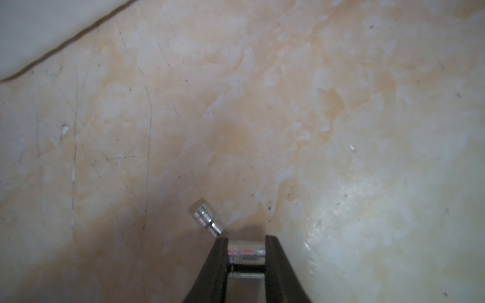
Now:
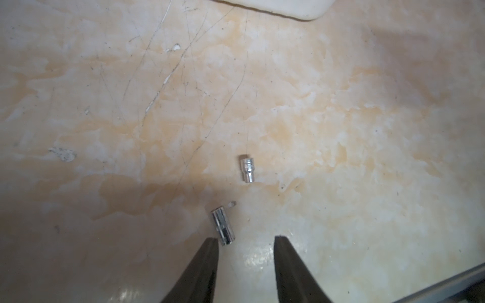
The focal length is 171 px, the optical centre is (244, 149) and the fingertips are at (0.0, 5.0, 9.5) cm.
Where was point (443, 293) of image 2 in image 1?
out of view
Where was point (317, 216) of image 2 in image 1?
[339, 214]
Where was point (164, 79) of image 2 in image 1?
[70, 175]
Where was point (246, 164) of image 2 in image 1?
[201, 216]
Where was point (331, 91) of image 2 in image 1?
[271, 26]
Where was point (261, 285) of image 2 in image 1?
out of view
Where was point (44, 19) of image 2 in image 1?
out of view
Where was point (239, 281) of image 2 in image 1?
out of view
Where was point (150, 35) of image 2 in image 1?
[34, 138]
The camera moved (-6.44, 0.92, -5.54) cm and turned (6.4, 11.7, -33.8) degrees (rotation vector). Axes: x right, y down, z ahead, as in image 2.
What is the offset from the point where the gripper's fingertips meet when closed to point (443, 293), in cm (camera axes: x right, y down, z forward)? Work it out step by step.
Same point in image 1: out of view, so can't triangulate
Depth ~ 17.5 cm
Right of the camera ~ 20.5 cm
Down from the camera ~ 13.9 cm
From the fingertips = (right, down, depth) - fingertips = (20.5, 13.9, 17.5) - (0.0, 5.0, 9.5) = (20.5, 8.9, 8.0) cm
Between the fingers? no
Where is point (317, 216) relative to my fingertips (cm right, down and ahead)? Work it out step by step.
Same point in image 1: (339, 214)
Lens distortion: small
Corrected for the turn = (339, 214) rotated by (-6.4, -11.7, 33.8) degrees = (248, 264)
Disparity in x = 248 - 317 = -69 px
Pixels from centre = 248 - 244 = 4 px
Depth = (focal length * move right - pixels from centre * move ahead) / disparity = (171 * (-6.44) - 4 * (-5.54)) / (-69) = (-1101.24 - (-22.16)) / (-69) = -1079.08 / (-69) = 15.6 cm
Right of the camera ~ 6.7 cm
Down from the camera ~ 5.8 cm
From the fingertips = (right, down, depth) - fingertips = (6.7, 5.8, 15.6) - (0.0, 5.0, 9.5) = (6.7, 0.8, 6.1) cm
Between the fingers? no
